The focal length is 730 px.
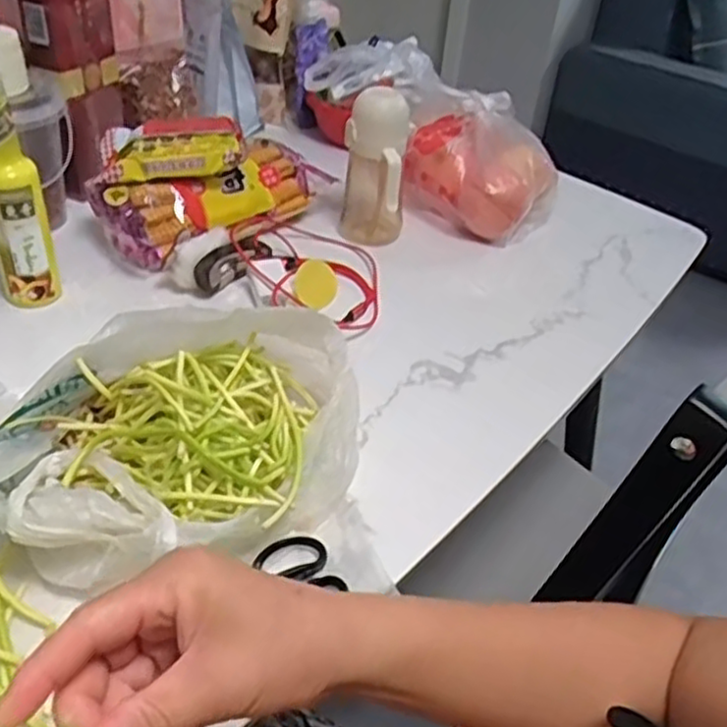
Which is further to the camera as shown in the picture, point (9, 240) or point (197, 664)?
point (9, 240)

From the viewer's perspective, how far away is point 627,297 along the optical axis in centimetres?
82.7

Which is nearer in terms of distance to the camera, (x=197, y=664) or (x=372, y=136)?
(x=197, y=664)

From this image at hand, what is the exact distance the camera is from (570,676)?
33.8cm

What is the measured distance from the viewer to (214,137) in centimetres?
79.6

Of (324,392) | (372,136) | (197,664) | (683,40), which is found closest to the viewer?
(197,664)

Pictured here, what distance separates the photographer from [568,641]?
1.130 ft

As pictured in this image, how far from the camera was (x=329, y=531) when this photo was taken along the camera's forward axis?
1.736 ft

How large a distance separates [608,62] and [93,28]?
169.0 centimetres

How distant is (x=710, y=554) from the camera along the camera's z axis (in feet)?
4.767

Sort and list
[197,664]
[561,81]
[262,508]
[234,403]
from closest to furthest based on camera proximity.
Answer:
[197,664], [262,508], [234,403], [561,81]

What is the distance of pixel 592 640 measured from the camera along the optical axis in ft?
1.149

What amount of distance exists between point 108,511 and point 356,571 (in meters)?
0.171

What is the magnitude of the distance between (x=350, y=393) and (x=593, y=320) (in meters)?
0.339

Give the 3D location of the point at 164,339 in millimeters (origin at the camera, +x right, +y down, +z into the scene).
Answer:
(-154, -19, 561)

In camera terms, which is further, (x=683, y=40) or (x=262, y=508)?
(x=683, y=40)

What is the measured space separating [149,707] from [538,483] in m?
0.670

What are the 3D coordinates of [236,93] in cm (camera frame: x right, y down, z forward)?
(-18.3, -38.7, 104.3)

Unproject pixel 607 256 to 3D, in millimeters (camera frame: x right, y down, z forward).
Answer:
(295, -129, 876)

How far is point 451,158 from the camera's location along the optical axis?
2.851ft

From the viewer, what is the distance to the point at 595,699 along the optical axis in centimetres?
33.9

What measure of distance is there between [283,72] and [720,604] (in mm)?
1299

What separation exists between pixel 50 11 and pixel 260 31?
1.203 ft
